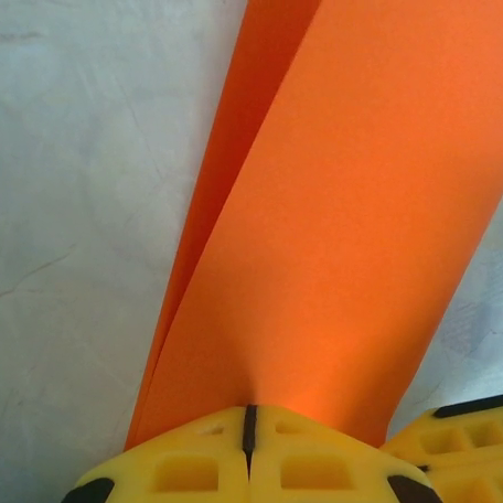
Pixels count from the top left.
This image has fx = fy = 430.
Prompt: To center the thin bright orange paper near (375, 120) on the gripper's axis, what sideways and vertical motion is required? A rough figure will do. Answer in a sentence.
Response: Move 2 cm to the right and 6 cm up to align with the thin bright orange paper.

